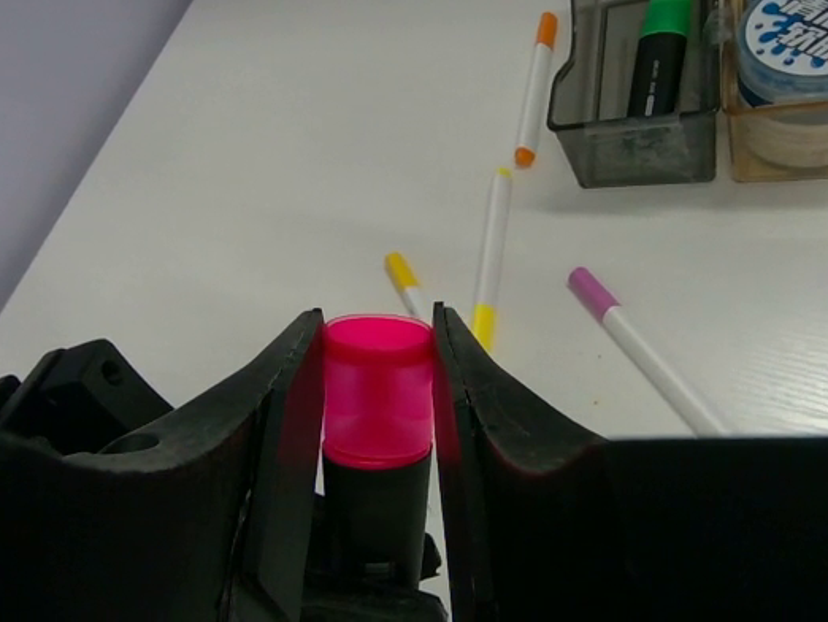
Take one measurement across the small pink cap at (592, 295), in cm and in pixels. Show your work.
True size ~ 2.8 cm
Edges: (570, 273), (607, 310)
Apparent size = sqrt((607 - 570)**2 + (310 - 273)**2) = 52 px
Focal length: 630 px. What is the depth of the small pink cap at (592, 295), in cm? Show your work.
Depth = focal length * true size / apparent size = 630 * 2.8 / 52 = 33.9 cm
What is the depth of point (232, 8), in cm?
64.0
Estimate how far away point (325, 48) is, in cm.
53.9
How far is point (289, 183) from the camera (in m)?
0.479
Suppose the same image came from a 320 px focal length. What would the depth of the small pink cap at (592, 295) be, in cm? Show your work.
Depth = focal length * true size / apparent size = 320 * 2.8 / 52 = 17.2 cm
